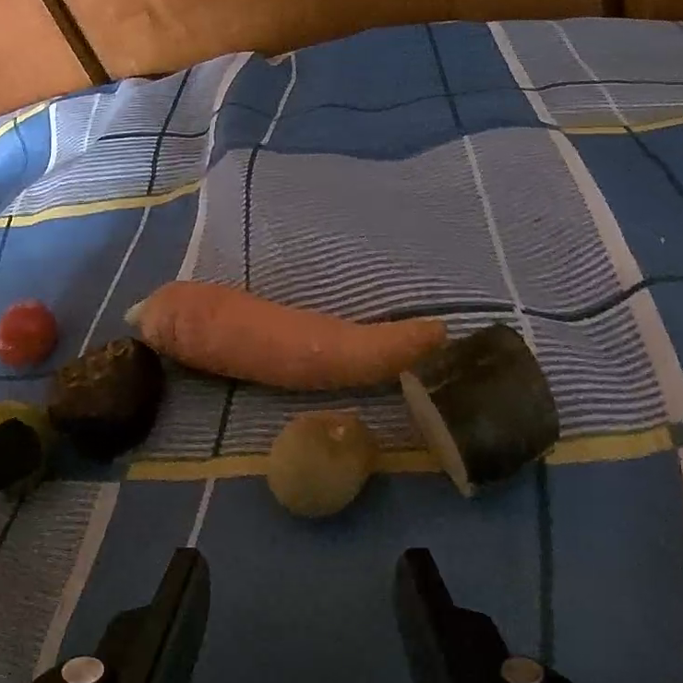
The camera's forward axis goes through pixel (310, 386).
Find the dark cut vegetable in the camera frame (x right, y down, z forward) and report its coordinates in cm.
=> (3.9, -0.1, 11.7)
